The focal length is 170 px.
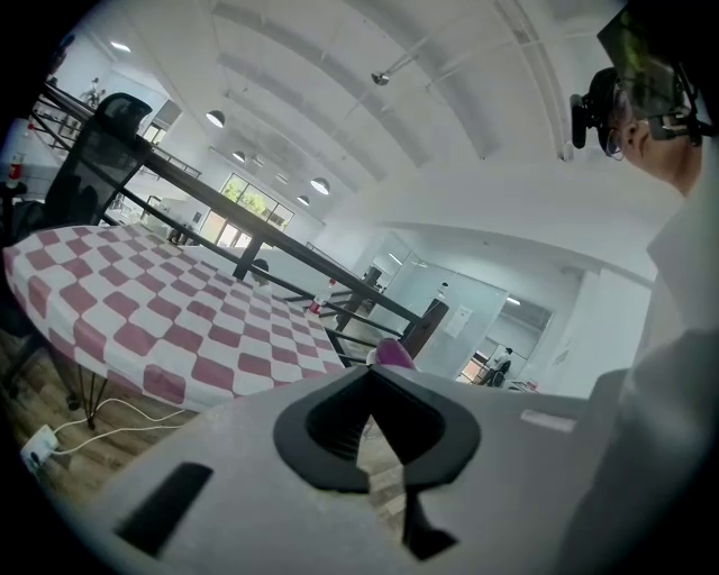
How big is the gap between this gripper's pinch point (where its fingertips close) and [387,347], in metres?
0.148

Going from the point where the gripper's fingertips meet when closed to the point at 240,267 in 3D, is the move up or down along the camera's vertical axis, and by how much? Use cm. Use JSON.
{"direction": "up", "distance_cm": 15.1}

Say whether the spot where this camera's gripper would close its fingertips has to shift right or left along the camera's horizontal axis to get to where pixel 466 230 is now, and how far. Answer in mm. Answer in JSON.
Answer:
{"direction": "right", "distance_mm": 1349}

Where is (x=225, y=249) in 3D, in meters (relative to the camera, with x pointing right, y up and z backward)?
(-0.738, 0.192, -0.754)

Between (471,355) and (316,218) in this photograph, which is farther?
(316,218)

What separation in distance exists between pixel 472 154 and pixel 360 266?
3.340 metres

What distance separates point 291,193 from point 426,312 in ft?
22.690

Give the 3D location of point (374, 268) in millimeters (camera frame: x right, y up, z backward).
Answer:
(208, 302, -3046)

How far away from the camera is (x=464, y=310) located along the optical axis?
351.4 cm

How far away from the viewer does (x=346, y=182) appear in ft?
17.859

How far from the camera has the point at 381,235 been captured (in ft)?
13.502

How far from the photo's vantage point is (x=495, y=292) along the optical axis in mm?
3158

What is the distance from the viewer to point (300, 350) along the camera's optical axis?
1.890ft

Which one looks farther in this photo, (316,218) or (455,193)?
(316,218)

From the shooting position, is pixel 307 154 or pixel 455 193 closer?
pixel 455 193

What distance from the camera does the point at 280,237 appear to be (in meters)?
0.836

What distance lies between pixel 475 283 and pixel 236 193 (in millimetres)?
8729

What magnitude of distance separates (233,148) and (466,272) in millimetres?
8710

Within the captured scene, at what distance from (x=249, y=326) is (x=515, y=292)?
4174 millimetres

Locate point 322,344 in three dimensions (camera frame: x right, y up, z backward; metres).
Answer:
(-0.178, -0.260, -0.719)

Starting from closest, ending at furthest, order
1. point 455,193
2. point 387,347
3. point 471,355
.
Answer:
1. point 387,347
2. point 455,193
3. point 471,355

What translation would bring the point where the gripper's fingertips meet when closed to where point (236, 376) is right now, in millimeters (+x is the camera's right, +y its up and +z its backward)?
(-302, -159, -203)

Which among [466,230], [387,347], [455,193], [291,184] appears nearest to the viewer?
[387,347]

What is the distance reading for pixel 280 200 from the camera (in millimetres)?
6092

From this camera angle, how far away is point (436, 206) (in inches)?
97.78

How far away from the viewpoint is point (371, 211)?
4106 mm

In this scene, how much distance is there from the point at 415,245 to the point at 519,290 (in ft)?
9.905
